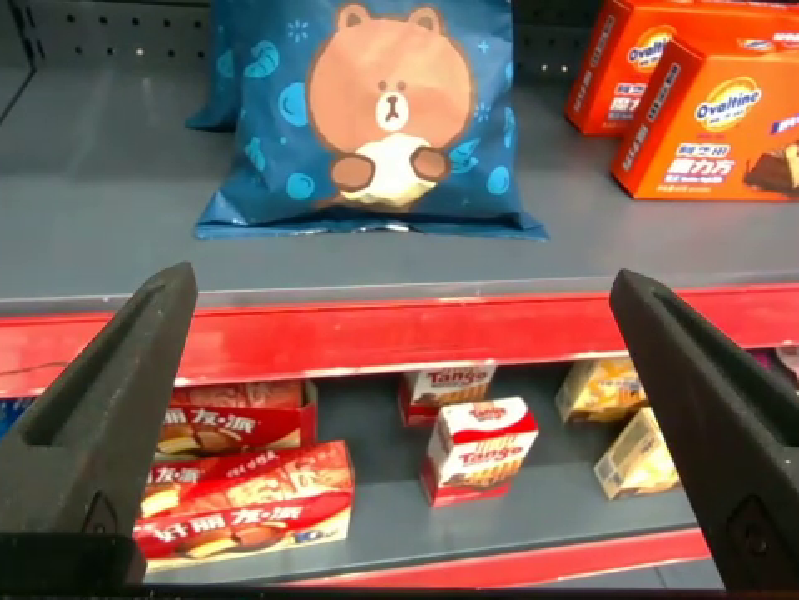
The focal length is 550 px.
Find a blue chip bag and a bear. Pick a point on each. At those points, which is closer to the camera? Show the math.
Blue chip bag: pixel (217, 115), depth ≈ 39.0 cm
Bear: pixel (392, 89), depth ≈ 27.1 cm
Comparison: 27.1 < 39.0
Answer: bear
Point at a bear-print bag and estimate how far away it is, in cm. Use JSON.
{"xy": [377, 134], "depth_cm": 27.7}
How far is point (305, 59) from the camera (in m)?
0.26
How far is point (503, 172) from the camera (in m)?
0.30
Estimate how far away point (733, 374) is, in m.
0.09
